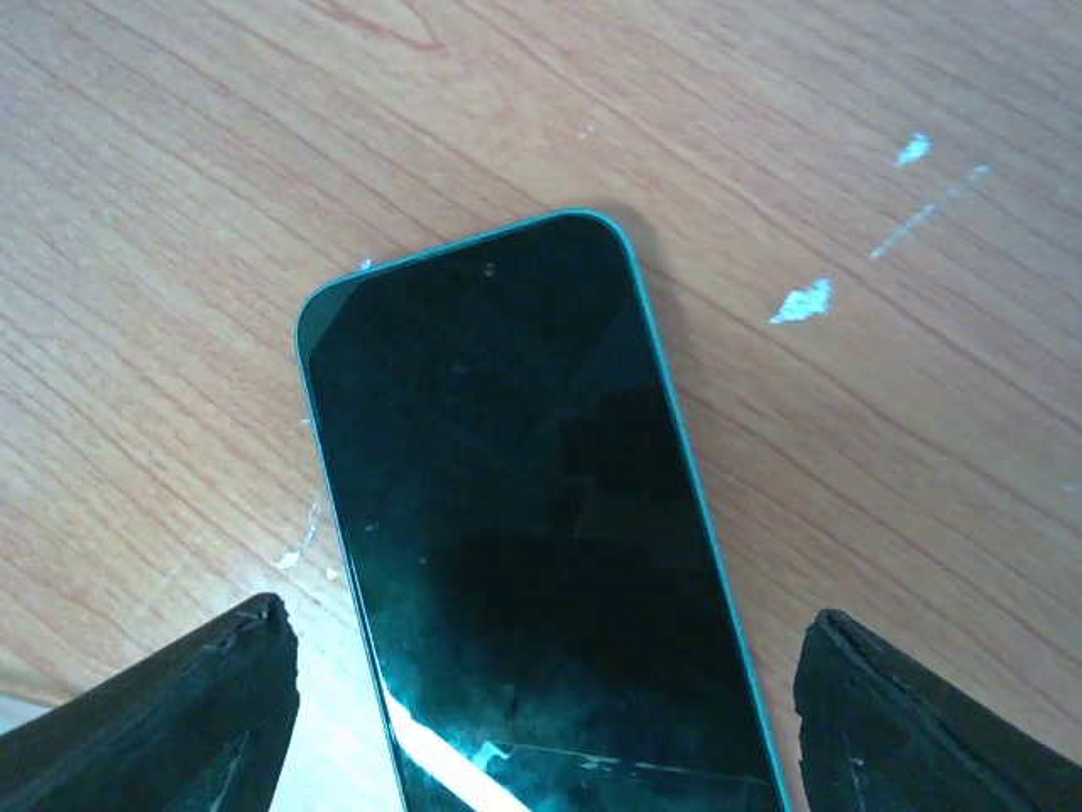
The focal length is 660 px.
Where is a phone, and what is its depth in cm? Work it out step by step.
Pixel: (562, 663)
Edge pixels: (354, 590), (704, 503)
Size in pixels = sqrt((704 - 354)^2 + (590 - 503)^2) = 361 px
Actual size ≈ 6.9 cm
Depth = focal length * actual size / size in pixels = 660 * 6.9 / 361 = 12.6 cm
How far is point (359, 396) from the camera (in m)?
0.133
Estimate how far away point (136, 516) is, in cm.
14.6
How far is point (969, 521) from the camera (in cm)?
12.6
